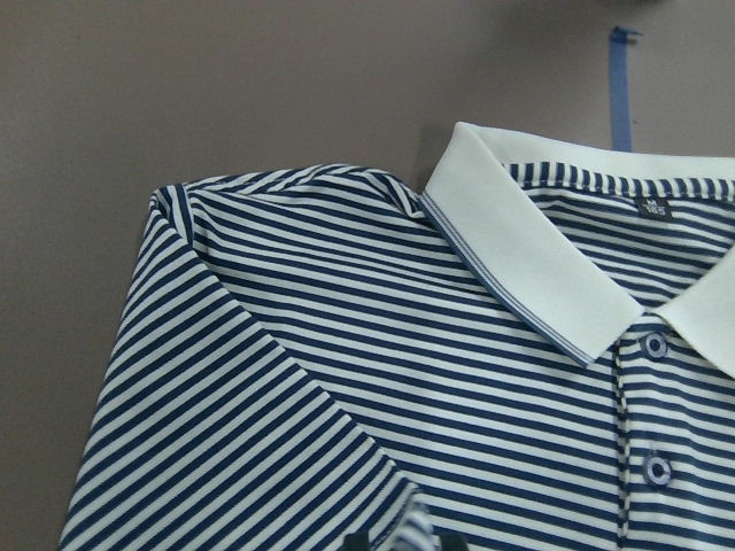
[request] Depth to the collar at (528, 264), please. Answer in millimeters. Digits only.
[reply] 221
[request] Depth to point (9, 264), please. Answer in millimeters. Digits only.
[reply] 218
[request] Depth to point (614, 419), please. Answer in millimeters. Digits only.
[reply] 205
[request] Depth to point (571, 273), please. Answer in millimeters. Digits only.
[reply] 221
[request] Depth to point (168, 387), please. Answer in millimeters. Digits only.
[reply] 191
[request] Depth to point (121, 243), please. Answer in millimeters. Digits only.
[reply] 225
